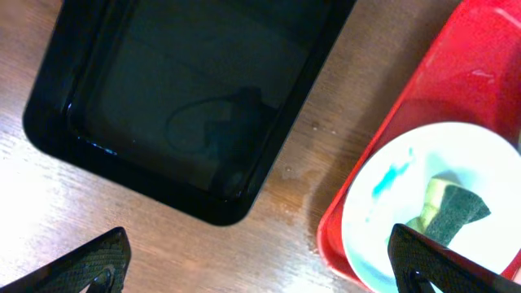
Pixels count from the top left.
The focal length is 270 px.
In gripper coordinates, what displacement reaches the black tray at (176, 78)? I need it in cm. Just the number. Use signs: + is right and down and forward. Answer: (-7.5, -2.4, 16.8)
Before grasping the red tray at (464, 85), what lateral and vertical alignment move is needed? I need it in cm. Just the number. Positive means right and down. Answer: (19.6, -1.4)
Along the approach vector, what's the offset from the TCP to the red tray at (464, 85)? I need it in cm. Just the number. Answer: 18.2
